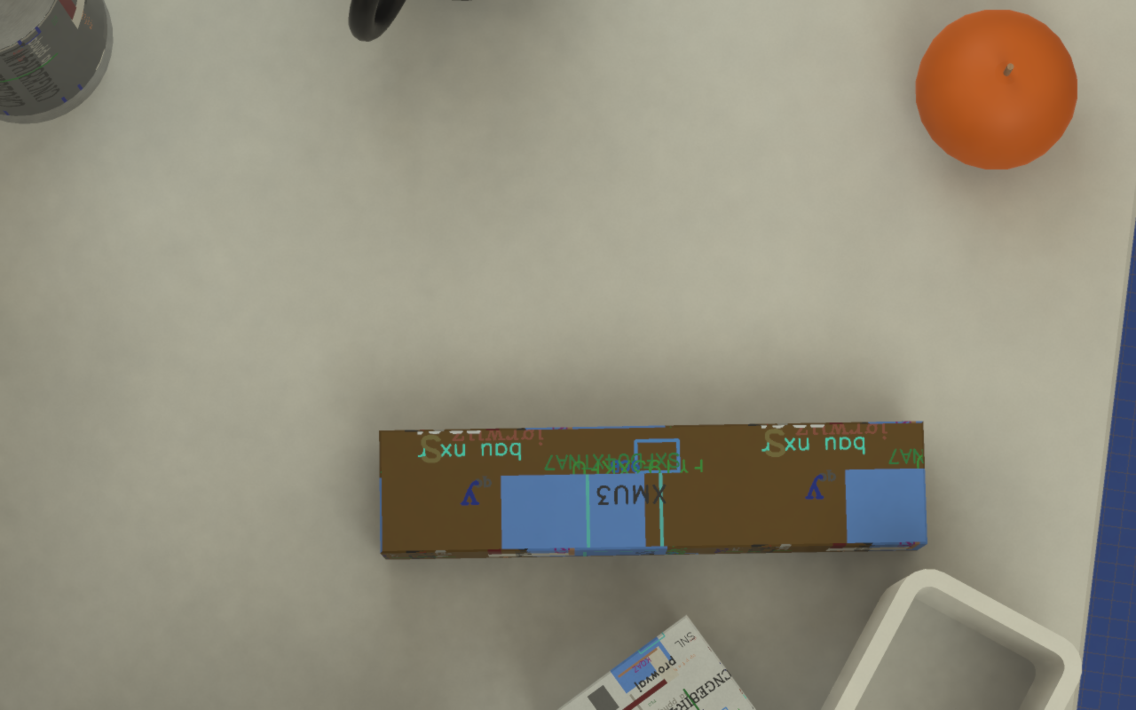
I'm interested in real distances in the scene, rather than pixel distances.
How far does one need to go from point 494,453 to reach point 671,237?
117 mm

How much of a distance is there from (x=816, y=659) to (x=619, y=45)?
25.2 cm

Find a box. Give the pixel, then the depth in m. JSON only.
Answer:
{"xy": [652, 490], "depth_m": 1.130}

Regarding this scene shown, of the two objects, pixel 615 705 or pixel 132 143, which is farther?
pixel 132 143

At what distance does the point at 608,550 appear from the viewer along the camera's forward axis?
1.134 metres

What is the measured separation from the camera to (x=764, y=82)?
1188 millimetres

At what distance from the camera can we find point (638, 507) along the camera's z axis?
1129 millimetres

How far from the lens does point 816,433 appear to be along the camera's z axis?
1.133 meters

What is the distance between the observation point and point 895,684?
1154 mm

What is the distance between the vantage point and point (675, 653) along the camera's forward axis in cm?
110.5

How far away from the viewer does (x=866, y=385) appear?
1.172 meters

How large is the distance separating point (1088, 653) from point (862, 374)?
0.971 m

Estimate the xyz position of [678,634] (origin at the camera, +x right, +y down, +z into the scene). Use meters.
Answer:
(0.040, 0.102, 1.106)

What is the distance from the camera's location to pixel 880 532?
1.128 metres

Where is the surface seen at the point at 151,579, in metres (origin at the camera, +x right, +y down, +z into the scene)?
(-0.160, 0.086, 1.163)

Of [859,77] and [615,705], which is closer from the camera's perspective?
[615,705]

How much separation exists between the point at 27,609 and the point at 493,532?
18.6cm
